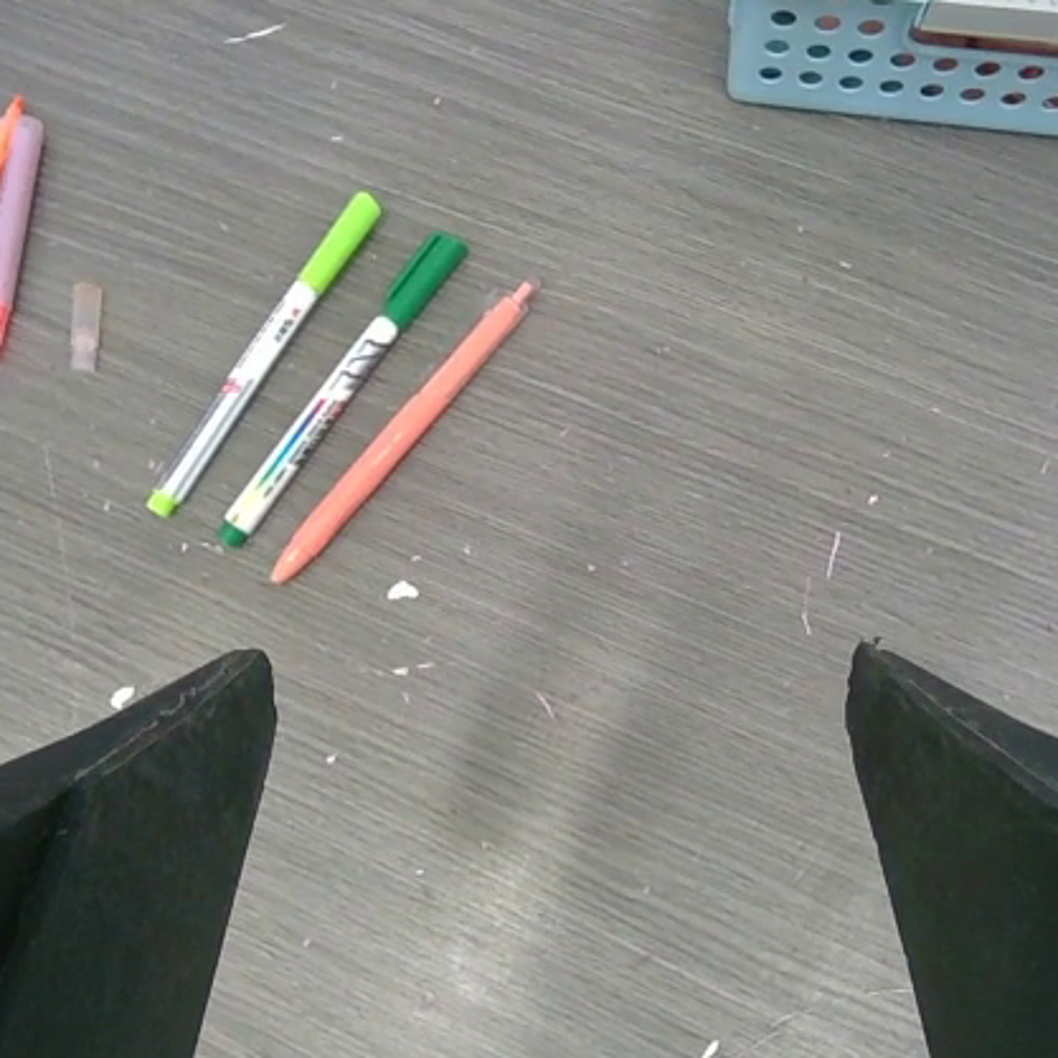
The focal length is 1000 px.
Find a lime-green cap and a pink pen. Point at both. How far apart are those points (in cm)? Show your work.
Lime-green cap: at (361, 216), depth: about 37.2 cm
Pink pen: at (6, 249), depth: about 38.1 cm
Offset in the image plane: about 13.9 cm
Depth offset = 38.1 - 37.2 = 0.9 cm
Total distance = sqrt(offset in the image plane^2 + depth offset^2) = sqrt(13.9^2 + 0.9^2) = 13.9 cm
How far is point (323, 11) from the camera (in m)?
0.405
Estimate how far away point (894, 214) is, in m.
0.376
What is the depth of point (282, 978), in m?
0.331
